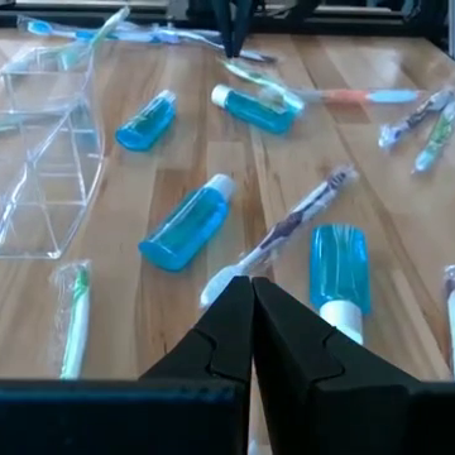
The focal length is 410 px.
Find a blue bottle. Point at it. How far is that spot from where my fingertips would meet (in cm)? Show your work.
Where the fingertips would meet: at (249, 303), depth ≈ 11.0 cm
Blue bottle: at (139, 132), depth ≈ 38.6 cm
Ahead = object depth - fingertip depth = 38.6 - 11.0 = 27.6 cm
Right of the fingertips ≈ -7.8 cm
Down from the fingertips ≈ -11.3 cm
Distance = √(ahead² + right² + down²) = √(27.6² + (-7.8)² + (-11.3)²) = 30.8 cm
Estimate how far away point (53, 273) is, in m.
0.275
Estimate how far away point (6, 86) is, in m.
0.493
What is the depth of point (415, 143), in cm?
41.7
